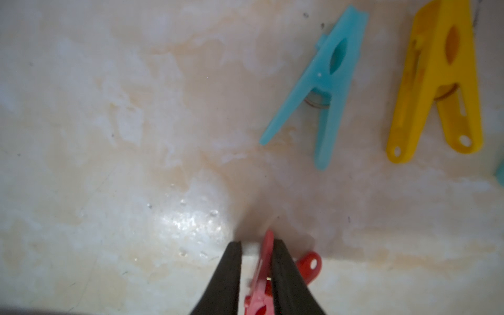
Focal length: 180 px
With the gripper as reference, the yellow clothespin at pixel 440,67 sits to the right.
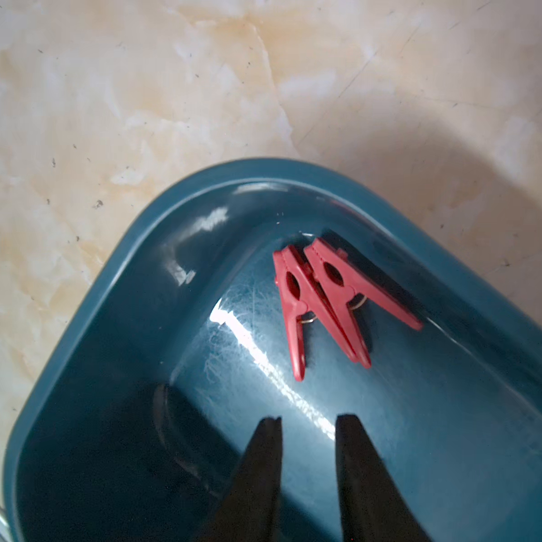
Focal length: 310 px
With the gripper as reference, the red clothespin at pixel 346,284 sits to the right.
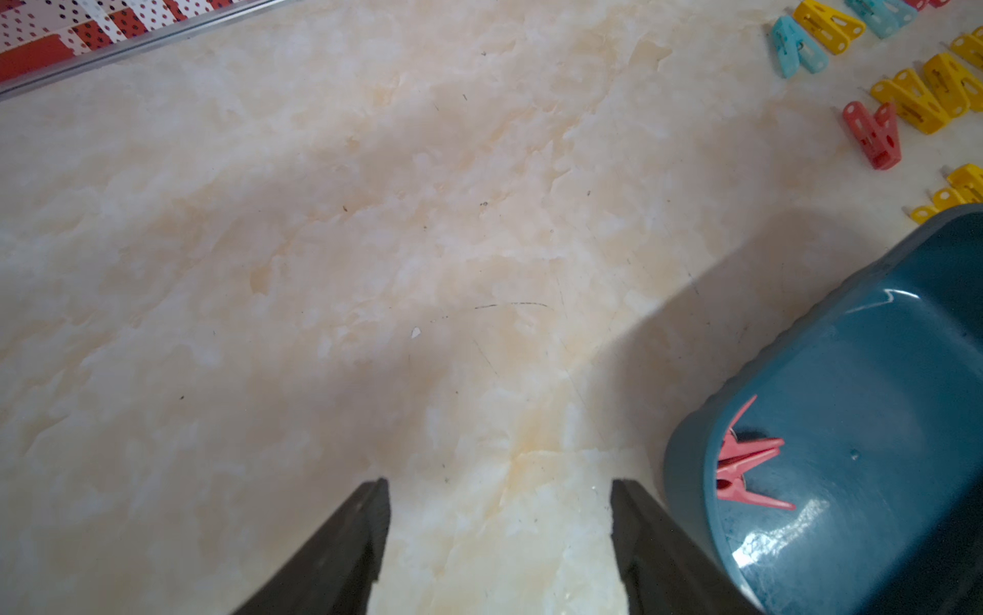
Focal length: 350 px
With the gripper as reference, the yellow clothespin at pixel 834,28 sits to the right.
